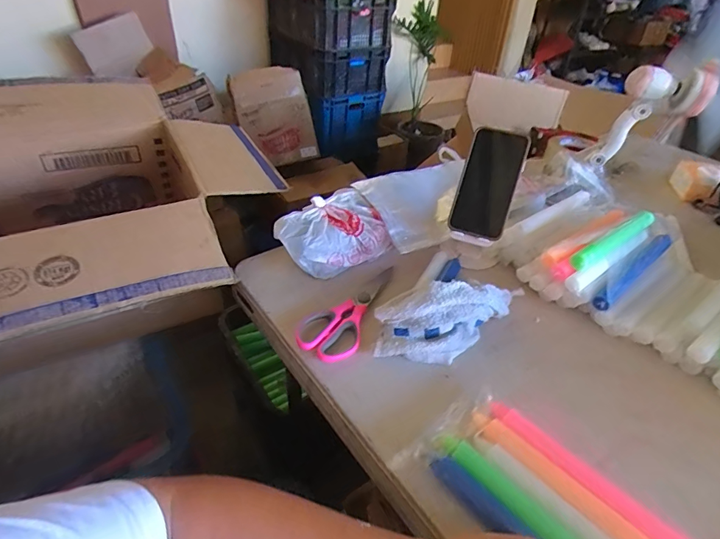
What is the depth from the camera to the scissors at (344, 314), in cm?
56.3
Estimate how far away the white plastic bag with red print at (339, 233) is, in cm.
62.7
